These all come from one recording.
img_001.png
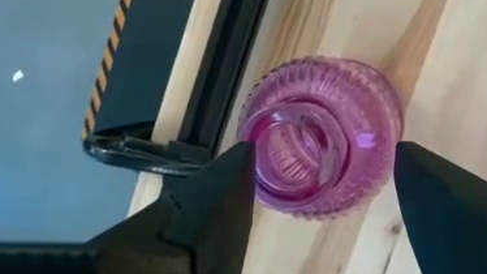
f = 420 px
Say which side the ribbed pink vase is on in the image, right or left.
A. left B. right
B.
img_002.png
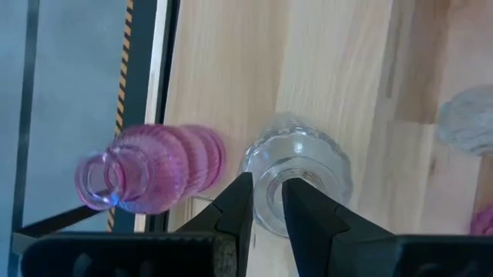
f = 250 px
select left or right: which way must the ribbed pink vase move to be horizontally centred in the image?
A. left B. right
B.
